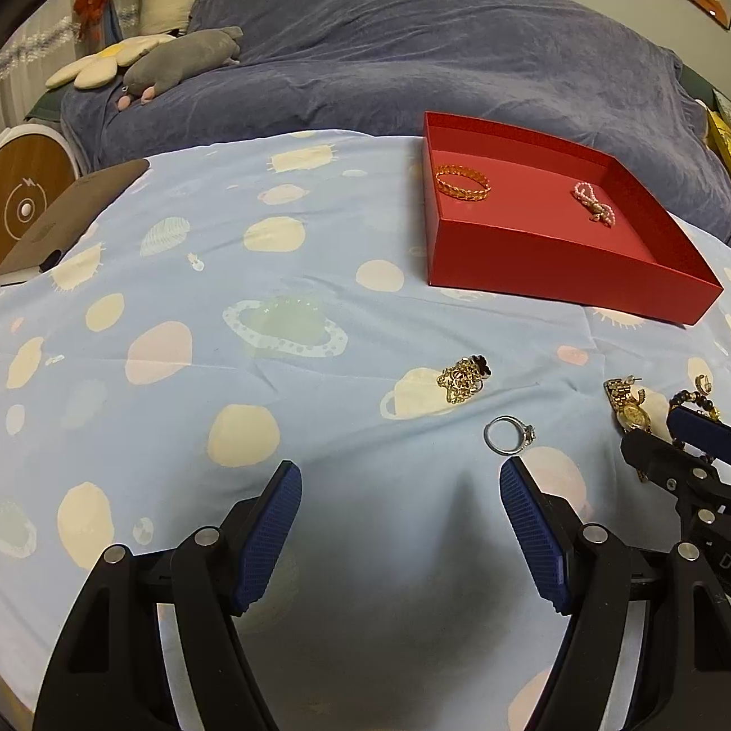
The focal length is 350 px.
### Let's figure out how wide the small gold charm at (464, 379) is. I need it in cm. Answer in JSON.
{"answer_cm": 1.9}

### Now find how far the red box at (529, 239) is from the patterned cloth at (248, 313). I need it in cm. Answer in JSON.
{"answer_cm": 16.4}

